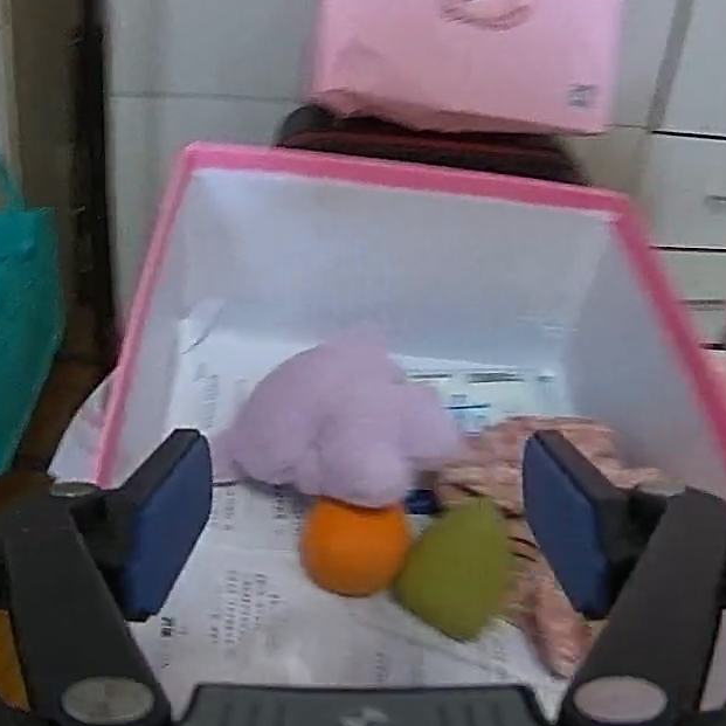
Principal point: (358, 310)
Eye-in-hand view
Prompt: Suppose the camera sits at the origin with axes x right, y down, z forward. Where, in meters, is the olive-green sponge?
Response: 0.035, 0.116, 0.302

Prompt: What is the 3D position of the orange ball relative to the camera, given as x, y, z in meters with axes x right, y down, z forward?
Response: -0.001, 0.108, 0.304

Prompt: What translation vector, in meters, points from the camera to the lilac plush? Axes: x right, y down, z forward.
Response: -0.005, 0.063, 0.308

